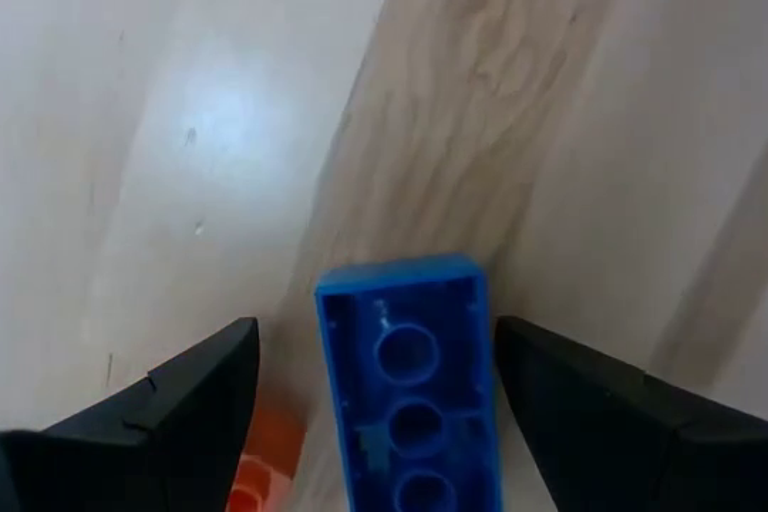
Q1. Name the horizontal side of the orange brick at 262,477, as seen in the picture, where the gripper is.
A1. right

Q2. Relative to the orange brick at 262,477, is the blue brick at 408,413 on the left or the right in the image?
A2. right

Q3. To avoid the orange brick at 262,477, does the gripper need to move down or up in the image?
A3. up

